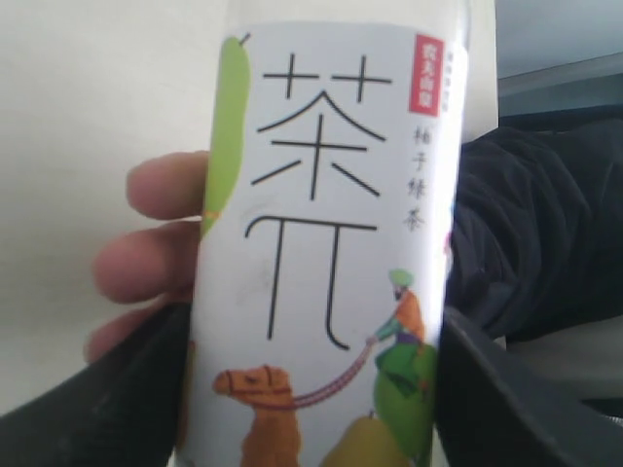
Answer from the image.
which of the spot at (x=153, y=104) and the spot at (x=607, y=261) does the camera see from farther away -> The spot at (x=607, y=261).
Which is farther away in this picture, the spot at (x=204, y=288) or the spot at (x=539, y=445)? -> The spot at (x=204, y=288).
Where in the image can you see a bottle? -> (x=321, y=194)
